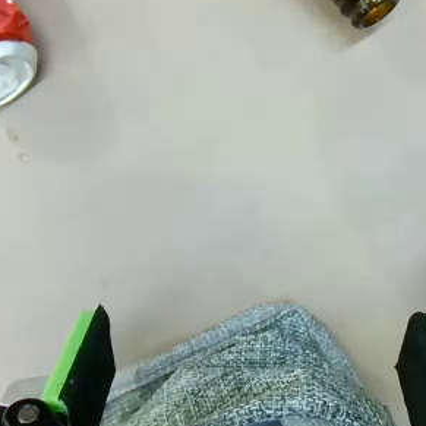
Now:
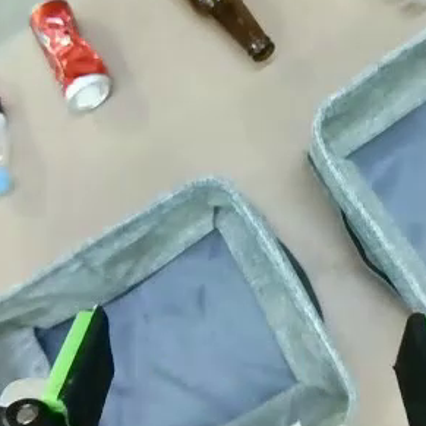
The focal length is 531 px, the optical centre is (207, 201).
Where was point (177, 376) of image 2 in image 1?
out of view
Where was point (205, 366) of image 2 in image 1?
out of view
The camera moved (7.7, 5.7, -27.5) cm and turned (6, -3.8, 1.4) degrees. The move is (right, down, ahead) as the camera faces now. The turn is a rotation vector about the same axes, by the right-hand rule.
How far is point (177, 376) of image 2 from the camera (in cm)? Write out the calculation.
Same point in image 1: out of view, so can't triangulate
Estimated depth ≈ 42.4 cm
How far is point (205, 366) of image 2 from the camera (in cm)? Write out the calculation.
Same point in image 1: out of view, so can't triangulate
Estimated depth ≈ 42.4 cm
